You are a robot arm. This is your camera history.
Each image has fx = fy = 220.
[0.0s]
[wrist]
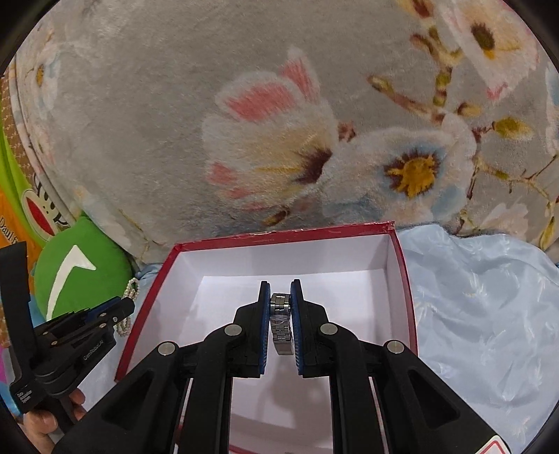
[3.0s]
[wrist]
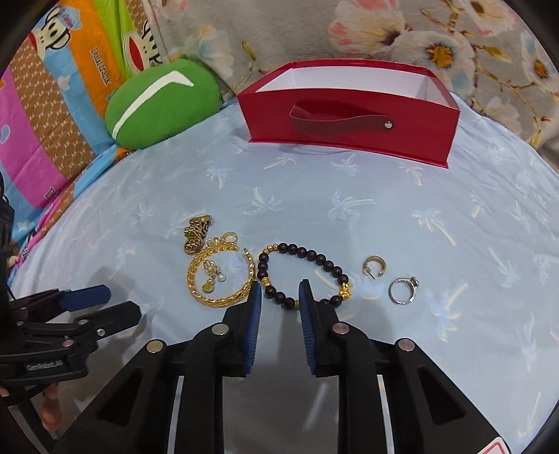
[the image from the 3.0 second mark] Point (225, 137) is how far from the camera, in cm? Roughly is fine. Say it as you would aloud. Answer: Thirty-seven centimetres.
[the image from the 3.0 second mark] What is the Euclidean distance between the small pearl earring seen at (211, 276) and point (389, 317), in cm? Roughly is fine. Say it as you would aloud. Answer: Fourteen centimetres.
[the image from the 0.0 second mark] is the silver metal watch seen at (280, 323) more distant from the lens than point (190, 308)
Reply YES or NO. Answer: NO.
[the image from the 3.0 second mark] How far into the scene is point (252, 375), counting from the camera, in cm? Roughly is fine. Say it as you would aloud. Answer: Eleven centimetres.
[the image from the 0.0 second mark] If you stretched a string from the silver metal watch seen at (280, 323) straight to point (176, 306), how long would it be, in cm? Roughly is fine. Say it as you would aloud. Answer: Twenty-six centimetres.
